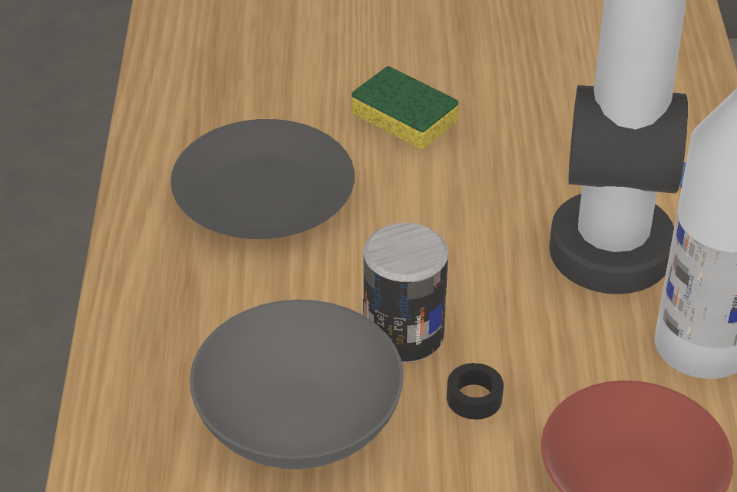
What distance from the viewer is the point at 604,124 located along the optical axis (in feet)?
4.620

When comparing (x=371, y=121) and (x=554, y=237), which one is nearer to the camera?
(x=554, y=237)

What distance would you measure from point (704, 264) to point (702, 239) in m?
0.025

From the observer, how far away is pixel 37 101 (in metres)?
2.970

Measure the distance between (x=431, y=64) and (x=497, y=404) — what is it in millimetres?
505

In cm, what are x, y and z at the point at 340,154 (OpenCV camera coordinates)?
(-2.8, -9.3, 162.6)

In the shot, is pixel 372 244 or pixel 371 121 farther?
pixel 371 121

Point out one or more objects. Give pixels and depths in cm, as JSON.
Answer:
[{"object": "bowl", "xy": [296, 383], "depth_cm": 141.9}, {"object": "sponge", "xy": [404, 107], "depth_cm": 166.6}]

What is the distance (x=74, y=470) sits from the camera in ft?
4.435

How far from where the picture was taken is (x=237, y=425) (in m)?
1.377

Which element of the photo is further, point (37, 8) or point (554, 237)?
point (37, 8)

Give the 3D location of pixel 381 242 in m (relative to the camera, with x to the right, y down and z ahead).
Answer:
(0.011, -0.003, 1.397)

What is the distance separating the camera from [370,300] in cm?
140.7

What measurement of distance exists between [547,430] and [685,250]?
0.192 metres

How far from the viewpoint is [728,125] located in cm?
126.9

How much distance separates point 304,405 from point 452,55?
1.768 feet

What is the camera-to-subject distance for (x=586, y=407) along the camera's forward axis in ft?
4.502

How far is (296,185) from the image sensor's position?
63.51 inches
